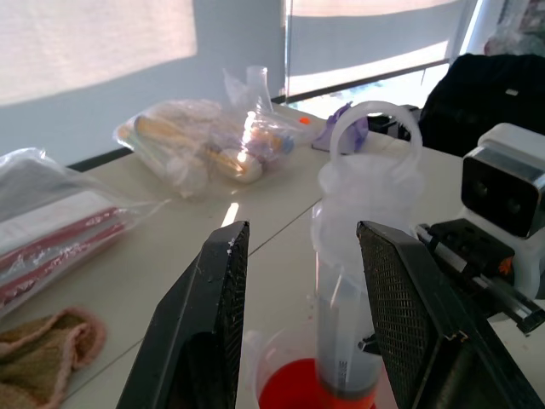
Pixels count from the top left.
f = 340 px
Depth comparison of point x=29, y=28 and point x=515, y=173: the farther is point x=29, y=28.
The distance from the camera to point x=20, y=211 is 0.418 m.
The actual distance between point x=219, y=253 and point x=29, y=28 is close to 0.764 m.
From the lens, point x=205, y=150 is about 0.558 m away.
The distance from the camera to point x=287, y=53 minus the distance to point x=219, y=253 comes out to 1.040 m.
Point x=345, y=76 lies at roughly 1.340 m from the camera.
The distance from point x=515, y=173 to point x=345, y=76 is 1.297 m.
From point x=205, y=150 to point x=20, y=211 it is 0.267 m.
